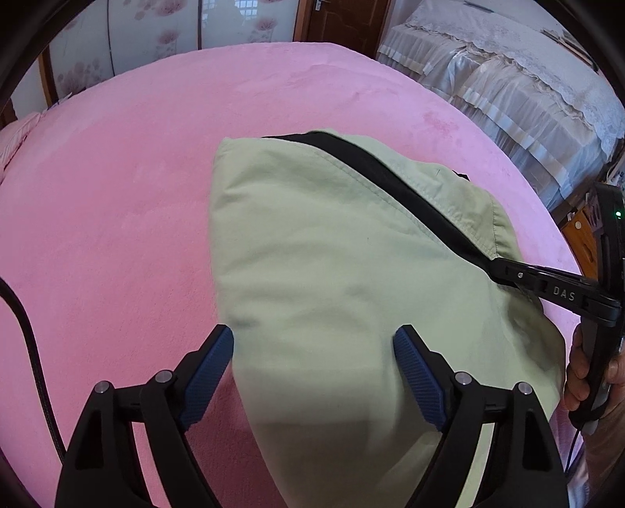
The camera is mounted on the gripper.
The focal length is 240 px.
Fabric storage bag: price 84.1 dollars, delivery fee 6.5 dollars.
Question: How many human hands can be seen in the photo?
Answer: One hand

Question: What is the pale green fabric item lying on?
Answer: It is lying on the pink, bed-like surface.

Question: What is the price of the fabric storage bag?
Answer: The fabric storage bag is priced at 84.1 dollars.

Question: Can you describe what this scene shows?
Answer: A pale green piece of fabric with a black band is spread on a soft pink surface in a room. Black gripper jaws with blue pads reach in from the bottom, and a hand on the right holds another black device. Behind, there are patterned panels, a brown door and something draped in a pale, lacy cover.

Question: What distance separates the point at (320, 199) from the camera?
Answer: 14.8 cm

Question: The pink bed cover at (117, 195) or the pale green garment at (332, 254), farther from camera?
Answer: the pink bed cover

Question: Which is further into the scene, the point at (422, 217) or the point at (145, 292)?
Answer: the point at (422, 217)

